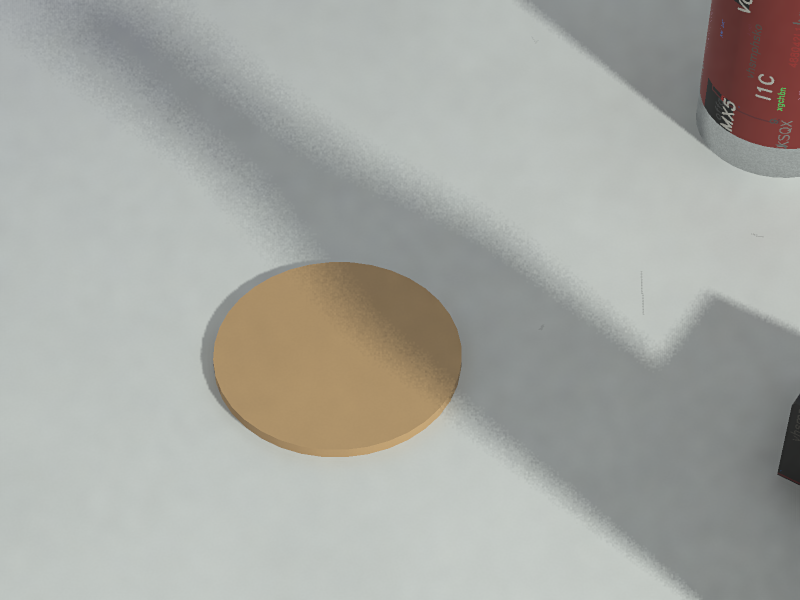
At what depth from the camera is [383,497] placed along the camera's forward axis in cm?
72.3

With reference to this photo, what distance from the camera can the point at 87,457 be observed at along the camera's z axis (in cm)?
73.4

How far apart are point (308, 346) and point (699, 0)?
244mm

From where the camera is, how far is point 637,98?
0.853 m

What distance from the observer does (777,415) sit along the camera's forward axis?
0.747m

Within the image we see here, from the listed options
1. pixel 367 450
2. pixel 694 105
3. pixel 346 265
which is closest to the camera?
pixel 367 450

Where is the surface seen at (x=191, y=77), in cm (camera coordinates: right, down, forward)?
(-8.1, -8.7, 86.1)

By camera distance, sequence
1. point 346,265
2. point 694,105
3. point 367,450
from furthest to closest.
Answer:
point 694,105
point 346,265
point 367,450

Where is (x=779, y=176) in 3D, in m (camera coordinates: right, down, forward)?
(0.142, -0.046, 0.824)

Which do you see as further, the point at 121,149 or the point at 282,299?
the point at 121,149

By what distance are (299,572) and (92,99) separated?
23.8 centimetres

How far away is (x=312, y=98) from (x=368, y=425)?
167 mm

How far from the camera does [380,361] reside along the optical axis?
0.758 metres

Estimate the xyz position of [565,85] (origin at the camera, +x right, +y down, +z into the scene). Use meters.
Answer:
(0.064, -0.083, 0.858)

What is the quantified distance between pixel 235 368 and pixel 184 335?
27 mm

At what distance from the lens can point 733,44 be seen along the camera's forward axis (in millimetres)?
791

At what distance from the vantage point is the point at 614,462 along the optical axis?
2.406 feet

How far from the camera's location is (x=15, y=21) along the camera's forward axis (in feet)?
2.896

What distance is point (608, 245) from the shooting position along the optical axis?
0.801m

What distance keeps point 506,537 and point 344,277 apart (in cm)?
12.3

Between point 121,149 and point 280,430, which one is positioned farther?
point 121,149

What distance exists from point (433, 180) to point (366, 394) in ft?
0.361
